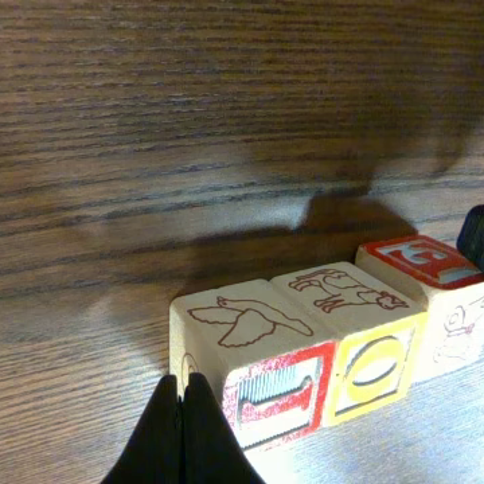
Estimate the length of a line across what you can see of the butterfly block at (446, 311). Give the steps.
Actual size ~ 4.2 cm
Opposite edges: (409, 237), (471, 362)
Size in the image = sqrt((471 - 409)**2 + (362 - 237)**2) = 140 px
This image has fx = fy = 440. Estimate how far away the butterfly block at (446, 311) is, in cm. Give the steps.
Distance = focal length * actual size / size in the image = 440 * 4.2 / 140 = 13.2 cm
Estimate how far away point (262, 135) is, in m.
0.107
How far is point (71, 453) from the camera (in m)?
0.122
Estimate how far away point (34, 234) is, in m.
0.094
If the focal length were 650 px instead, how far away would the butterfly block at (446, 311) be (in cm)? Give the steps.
Distance = focal length * actual size / size in the image = 650 * 4.2 / 140 = 19.5 cm
